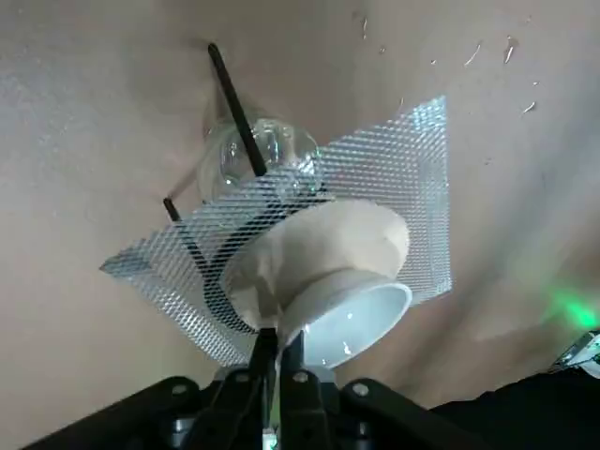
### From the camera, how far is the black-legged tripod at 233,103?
7.0 inches

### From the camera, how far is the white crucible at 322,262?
5.7 inches

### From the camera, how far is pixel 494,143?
13.3 inches

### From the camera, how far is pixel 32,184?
8.6 inches

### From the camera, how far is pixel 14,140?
7.9 inches

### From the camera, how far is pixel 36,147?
8.1 inches

